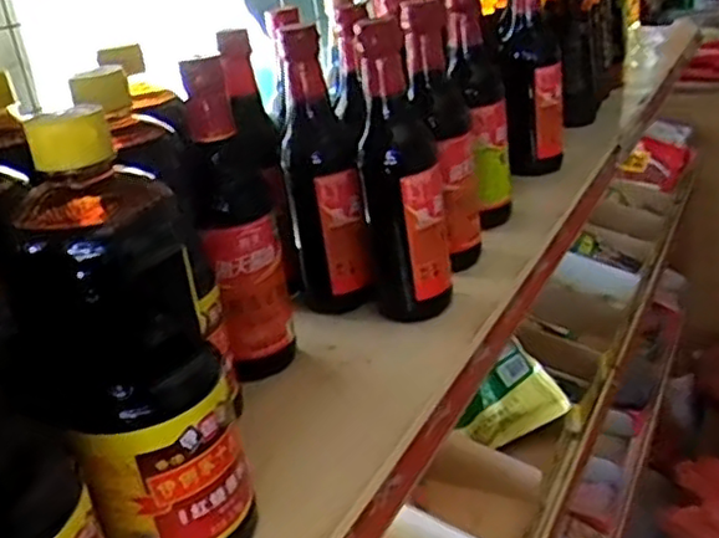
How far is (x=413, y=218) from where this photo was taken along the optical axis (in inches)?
23.63

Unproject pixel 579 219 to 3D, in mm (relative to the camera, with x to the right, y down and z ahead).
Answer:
(232, -53, 824)

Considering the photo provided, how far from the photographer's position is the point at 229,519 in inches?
16.33

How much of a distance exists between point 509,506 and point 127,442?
23.77 inches

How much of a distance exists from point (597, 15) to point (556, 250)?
0.492 metres

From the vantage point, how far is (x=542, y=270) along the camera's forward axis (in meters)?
0.721

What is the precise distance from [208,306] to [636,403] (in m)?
1.134

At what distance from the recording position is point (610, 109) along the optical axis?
3.655 feet

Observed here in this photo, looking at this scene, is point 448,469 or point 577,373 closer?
point 448,469

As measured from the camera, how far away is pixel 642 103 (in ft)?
3.668

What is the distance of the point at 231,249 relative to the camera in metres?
0.544

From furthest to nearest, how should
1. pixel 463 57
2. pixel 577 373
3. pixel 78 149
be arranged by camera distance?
1. pixel 577 373
2. pixel 463 57
3. pixel 78 149

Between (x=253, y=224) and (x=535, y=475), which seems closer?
(x=253, y=224)

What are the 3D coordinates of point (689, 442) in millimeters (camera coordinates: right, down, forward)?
(691, 364, 1632)

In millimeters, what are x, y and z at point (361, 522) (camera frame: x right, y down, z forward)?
(1, 150, 461)

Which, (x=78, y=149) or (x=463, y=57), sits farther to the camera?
(x=463, y=57)

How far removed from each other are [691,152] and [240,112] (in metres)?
1.318

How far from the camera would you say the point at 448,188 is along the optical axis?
0.675 m

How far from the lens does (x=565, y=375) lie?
1057 mm

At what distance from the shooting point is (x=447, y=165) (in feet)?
2.176

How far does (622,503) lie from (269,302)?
0.954 m

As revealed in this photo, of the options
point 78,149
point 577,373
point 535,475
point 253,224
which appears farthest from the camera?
point 577,373

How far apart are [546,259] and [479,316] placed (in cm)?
13.4
